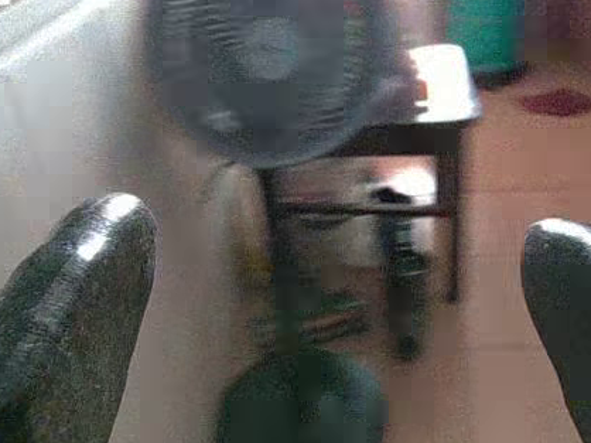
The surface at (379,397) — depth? 953 millimetres
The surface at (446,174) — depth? 1004 millimetres
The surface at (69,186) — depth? 497 millimetres
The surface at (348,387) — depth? 964 millimetres
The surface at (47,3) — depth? 479 millimetres
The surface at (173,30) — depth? 531 millimetres
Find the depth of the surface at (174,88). 550 millimetres
